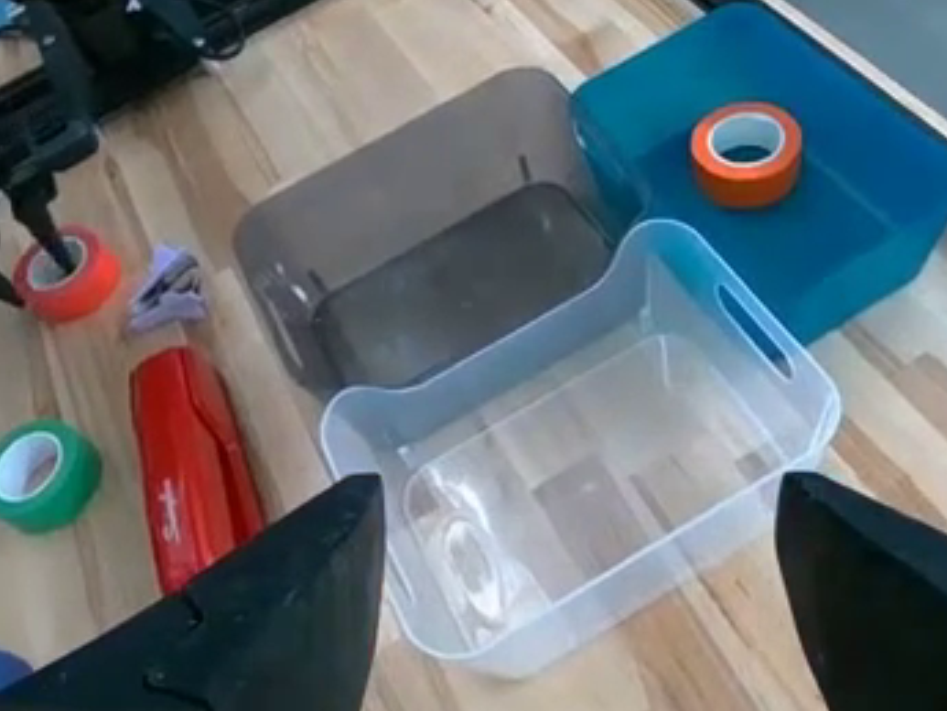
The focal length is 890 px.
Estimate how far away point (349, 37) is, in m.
0.681
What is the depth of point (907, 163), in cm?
44.6
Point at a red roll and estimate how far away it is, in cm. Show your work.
Pixel: (75, 281)
Opposite edges: (25, 304), (111, 250)
Size in pixels = √((111 − 25)² + (304 − 250)²) = 102 px
True size ≈ 6.4 cm
Depth = focal length × true size ÷ size in pixels = 890 × 6.4 ÷ 102 = 55.8 cm
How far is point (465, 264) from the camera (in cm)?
53.7
